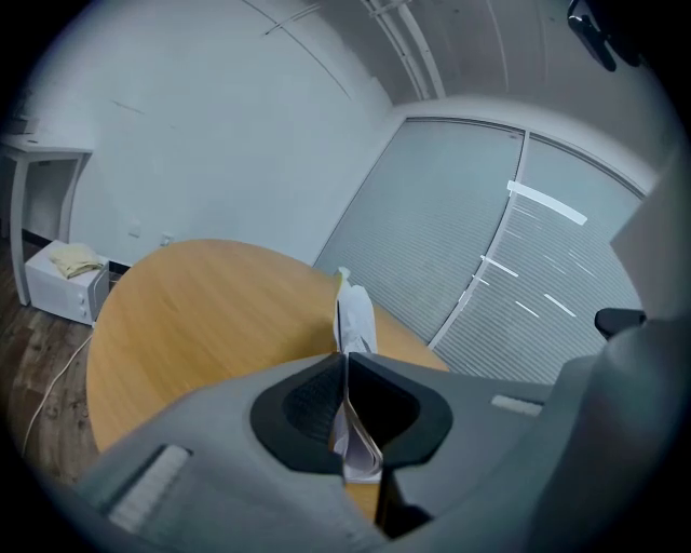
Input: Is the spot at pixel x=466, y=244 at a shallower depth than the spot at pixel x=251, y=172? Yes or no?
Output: Yes.
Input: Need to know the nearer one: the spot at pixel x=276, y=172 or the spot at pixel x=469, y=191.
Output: spot at pixel x=469, y=191
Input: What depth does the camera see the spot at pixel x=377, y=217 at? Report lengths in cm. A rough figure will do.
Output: 117
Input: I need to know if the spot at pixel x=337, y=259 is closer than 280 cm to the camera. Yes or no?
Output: Yes.
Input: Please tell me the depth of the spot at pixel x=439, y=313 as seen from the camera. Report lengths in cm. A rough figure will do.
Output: 78
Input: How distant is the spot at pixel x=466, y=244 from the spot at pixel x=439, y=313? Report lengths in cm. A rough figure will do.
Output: 42
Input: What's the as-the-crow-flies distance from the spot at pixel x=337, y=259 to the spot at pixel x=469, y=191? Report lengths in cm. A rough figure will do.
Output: 105
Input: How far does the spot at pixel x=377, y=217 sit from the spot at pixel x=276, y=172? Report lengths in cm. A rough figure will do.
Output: 84
